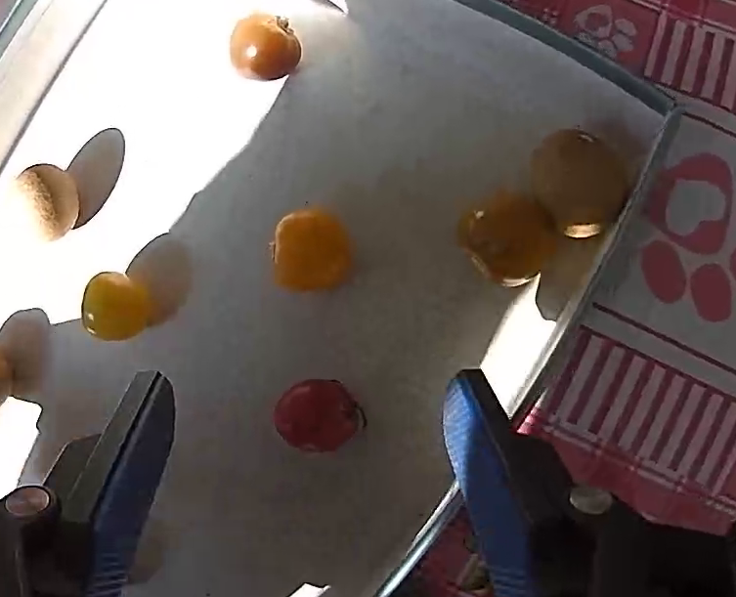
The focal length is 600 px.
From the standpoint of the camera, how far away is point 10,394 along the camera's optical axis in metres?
0.19

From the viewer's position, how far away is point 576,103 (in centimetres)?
14.4

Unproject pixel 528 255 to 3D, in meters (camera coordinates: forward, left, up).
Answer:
(0.141, -0.039, 0.010)

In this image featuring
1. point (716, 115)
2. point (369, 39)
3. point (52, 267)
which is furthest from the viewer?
point (52, 267)

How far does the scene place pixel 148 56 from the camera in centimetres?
19.2

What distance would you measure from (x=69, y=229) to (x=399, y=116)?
115 millimetres

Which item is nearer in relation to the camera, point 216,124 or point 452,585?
point 452,585

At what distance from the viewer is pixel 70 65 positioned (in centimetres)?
20.2

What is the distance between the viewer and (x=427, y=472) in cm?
15.8

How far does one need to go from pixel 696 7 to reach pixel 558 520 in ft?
0.52

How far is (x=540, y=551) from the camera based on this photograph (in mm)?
74

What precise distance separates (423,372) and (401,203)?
0.153ft

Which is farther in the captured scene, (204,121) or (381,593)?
(204,121)

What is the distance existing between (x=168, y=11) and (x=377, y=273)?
0.411ft

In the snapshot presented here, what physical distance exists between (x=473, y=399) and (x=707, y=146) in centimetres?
10.6

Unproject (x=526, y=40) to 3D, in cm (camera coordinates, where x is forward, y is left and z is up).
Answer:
(13.7, -4.1, 6.3)

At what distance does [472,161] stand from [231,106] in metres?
0.08

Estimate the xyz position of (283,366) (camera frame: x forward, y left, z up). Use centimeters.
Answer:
(16.9, 2.4, -2.0)

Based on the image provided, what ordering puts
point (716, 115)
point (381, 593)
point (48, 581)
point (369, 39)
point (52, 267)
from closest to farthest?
point (48, 581) < point (381, 593) < point (716, 115) < point (369, 39) < point (52, 267)

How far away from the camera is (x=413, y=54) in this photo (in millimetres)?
168

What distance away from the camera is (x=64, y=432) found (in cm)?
18.5

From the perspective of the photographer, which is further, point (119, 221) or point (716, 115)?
point (119, 221)

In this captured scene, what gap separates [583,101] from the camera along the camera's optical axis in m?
0.14
